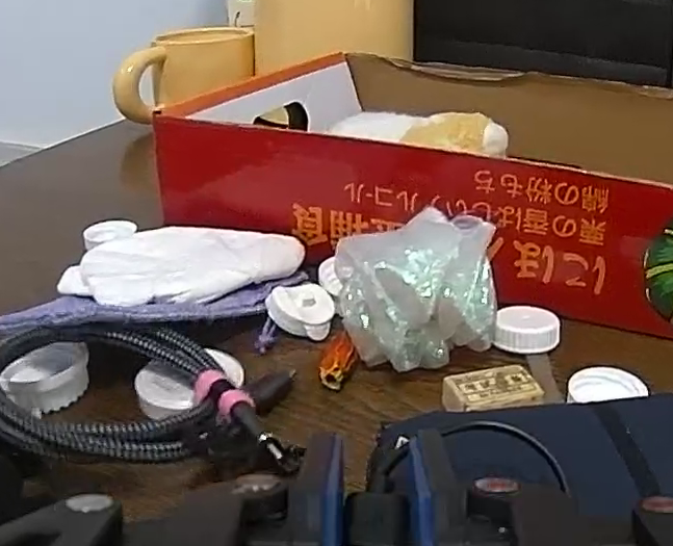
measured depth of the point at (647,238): 30.0 cm
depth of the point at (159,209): 47.2 cm
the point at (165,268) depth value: 34.6 cm
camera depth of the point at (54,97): 113.7 cm
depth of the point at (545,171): 30.9 cm
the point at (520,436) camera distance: 21.6 cm
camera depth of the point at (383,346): 28.3 cm
